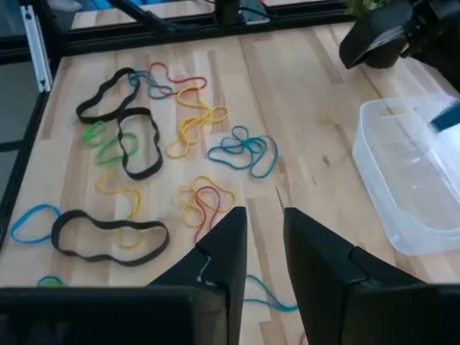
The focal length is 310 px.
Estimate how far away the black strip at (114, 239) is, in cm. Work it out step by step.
Real size ≈ 15.2 cm
Edges: (52, 231), (166, 247)
Size in the image = √((166 - 52)² + (247 - 231)²) = 115 px
Depth = focal length · real size / size in the image = 310 · 15.2 / 115 = 41.0 cm
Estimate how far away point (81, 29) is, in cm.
67.2
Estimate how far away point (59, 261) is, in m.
0.38
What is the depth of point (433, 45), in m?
0.25
